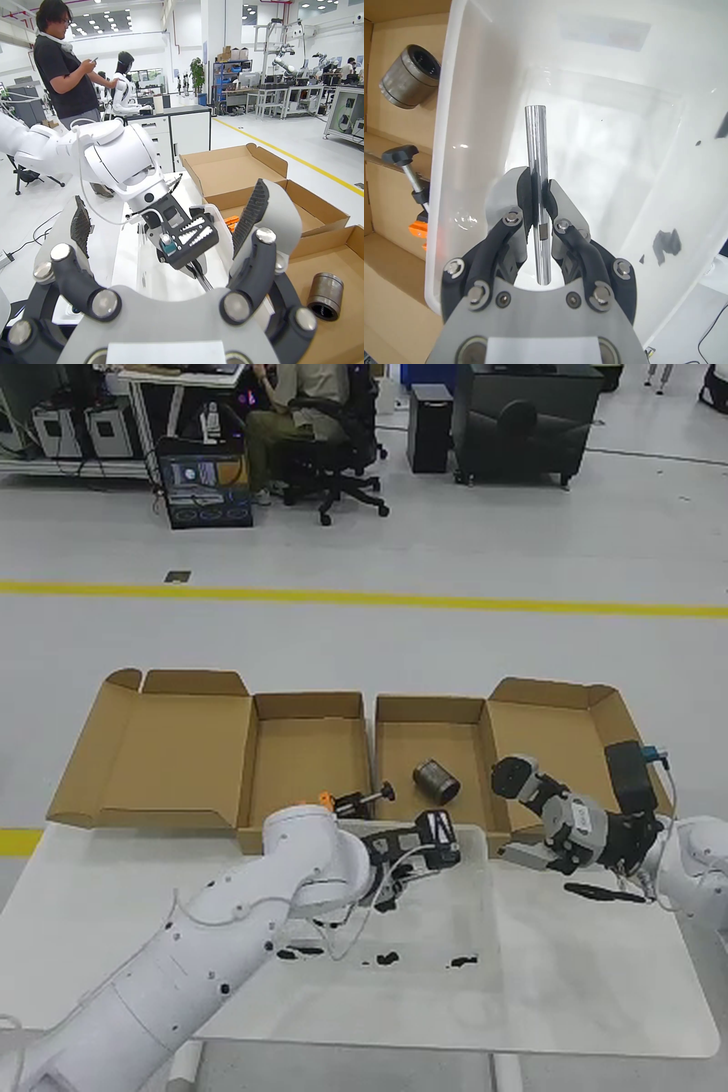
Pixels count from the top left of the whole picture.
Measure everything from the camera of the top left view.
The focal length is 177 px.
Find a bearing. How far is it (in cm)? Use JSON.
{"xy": [325, 296], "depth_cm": 28.1}
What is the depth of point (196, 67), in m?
5.633
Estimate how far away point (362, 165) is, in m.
2.138
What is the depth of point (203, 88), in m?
5.805
